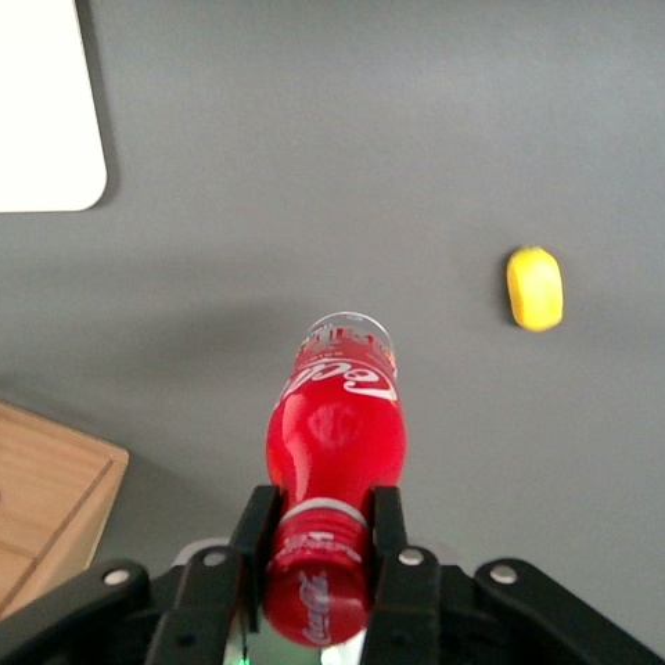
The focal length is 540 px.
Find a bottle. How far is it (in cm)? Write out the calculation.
Location: (334, 437)
Endpoints: (271, 479), (398, 481)
Size in pixels = sqrt((398 - 271)^2 + (481 - 479)^2) = 127 px
Actual size ≈ 3.9 cm
Depth = focal length * actual size / size in pixels = 540 * 3.9 / 127 = 16.6 cm
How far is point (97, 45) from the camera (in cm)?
44.9
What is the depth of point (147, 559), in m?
0.66
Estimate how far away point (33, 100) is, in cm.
46.2
